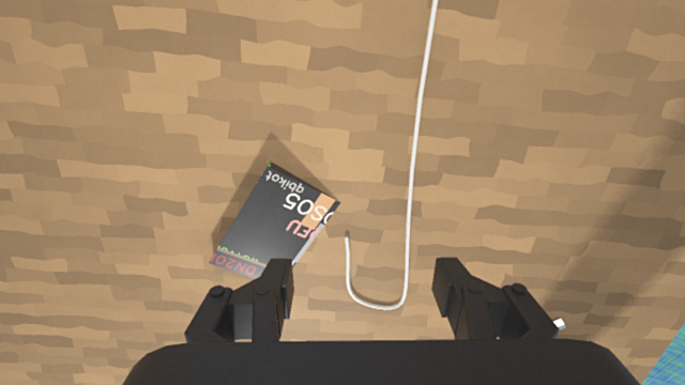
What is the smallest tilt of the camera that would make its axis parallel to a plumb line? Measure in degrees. 25
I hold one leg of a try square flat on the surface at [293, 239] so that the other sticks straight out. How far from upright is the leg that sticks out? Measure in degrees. 11
